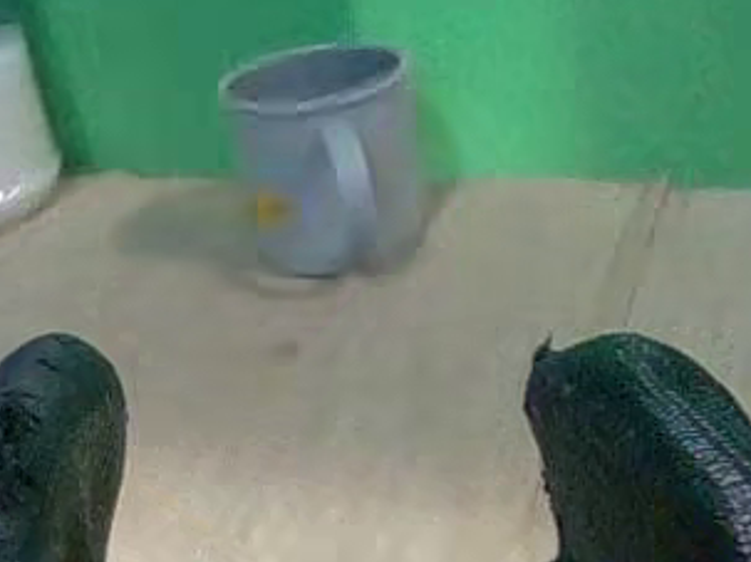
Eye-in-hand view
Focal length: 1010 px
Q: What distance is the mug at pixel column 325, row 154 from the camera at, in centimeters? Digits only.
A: 40.8
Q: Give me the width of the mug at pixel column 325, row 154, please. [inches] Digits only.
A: 3.1
